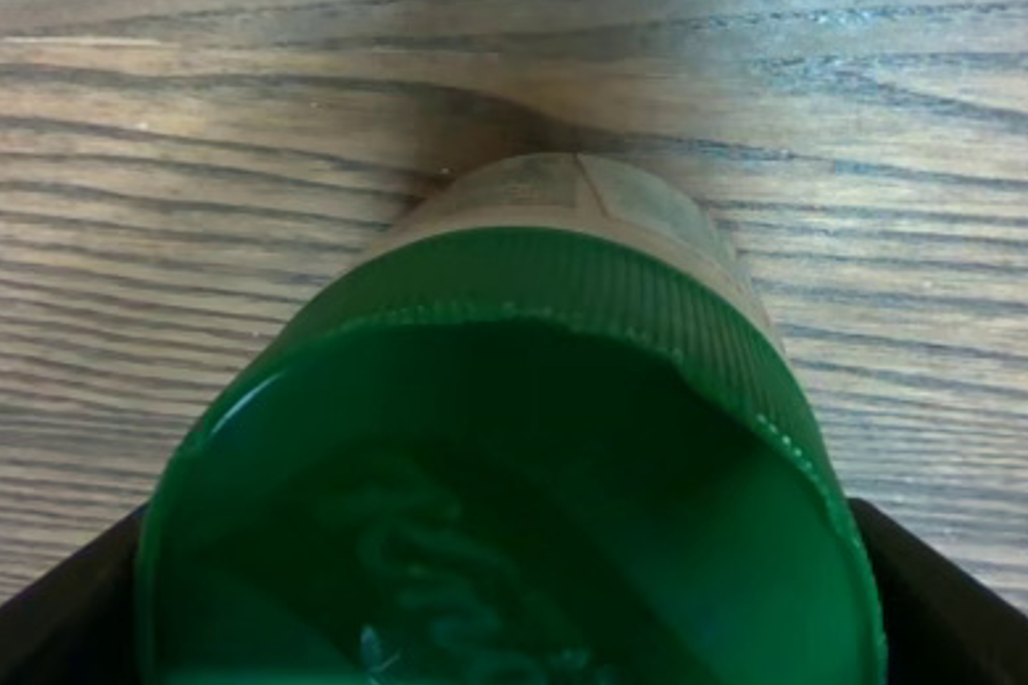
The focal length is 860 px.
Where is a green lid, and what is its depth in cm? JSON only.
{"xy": [496, 507], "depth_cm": 6.9}
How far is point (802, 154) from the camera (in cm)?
14.4
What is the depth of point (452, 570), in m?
0.070
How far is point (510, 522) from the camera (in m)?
0.069
